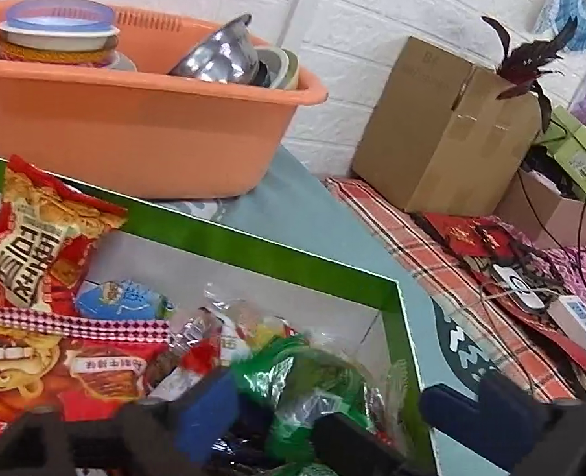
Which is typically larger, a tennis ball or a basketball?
A basketball is typically larger than a tennis ball.
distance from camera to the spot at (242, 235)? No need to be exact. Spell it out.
Twenty-six centimetres
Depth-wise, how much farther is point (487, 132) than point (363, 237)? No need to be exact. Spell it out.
Twenty-three centimetres
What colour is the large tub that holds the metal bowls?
The large tub is orange.
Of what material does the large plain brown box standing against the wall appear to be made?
Corrugated cardboard
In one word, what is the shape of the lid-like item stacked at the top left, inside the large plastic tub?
Round
